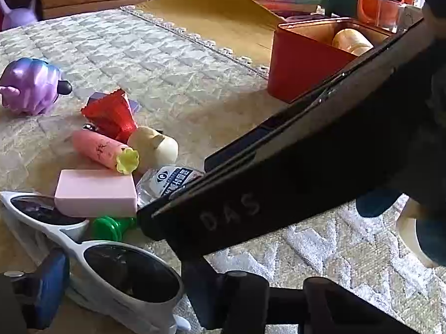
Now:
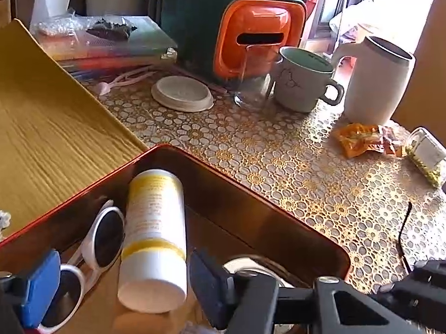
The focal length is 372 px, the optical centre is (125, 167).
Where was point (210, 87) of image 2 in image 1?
hidden
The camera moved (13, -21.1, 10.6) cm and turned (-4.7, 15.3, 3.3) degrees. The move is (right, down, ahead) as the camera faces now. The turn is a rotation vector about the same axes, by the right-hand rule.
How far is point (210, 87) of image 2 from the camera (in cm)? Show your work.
Match in image 1: hidden, so can't triangulate
Estimated depth ≈ 52.6 cm
